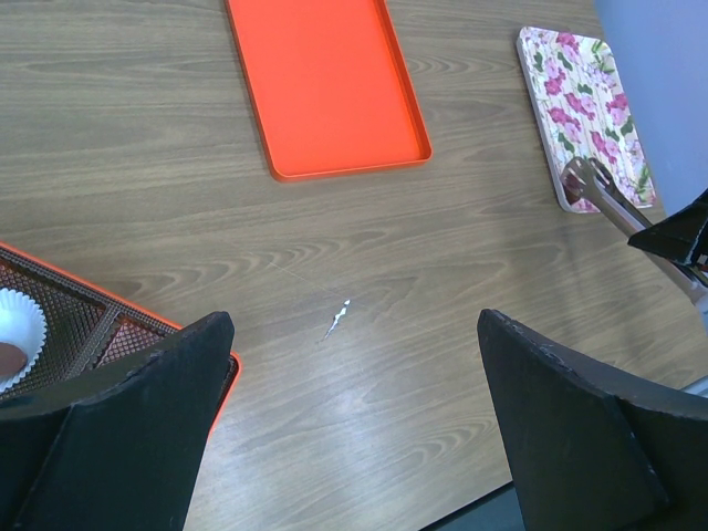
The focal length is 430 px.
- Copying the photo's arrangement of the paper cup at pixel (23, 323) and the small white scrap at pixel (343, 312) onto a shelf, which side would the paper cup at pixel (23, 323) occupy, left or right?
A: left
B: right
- A: left
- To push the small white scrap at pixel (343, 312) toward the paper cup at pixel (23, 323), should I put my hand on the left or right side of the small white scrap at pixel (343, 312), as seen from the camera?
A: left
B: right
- B: right
